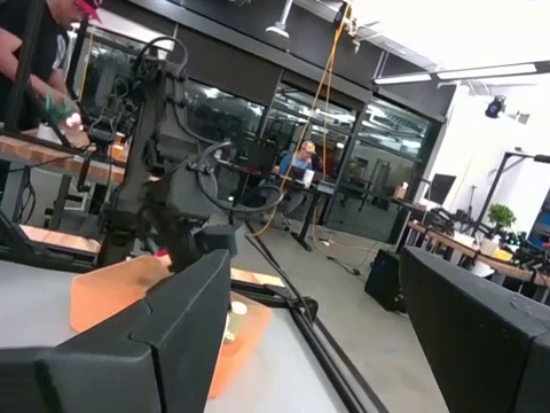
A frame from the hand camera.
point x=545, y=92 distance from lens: 4.133 metres
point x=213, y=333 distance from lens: 0.088 metres
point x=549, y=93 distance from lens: 4.088 metres
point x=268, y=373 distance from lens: 0.548 metres
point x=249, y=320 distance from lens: 0.608 metres
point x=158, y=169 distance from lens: 0.575 metres
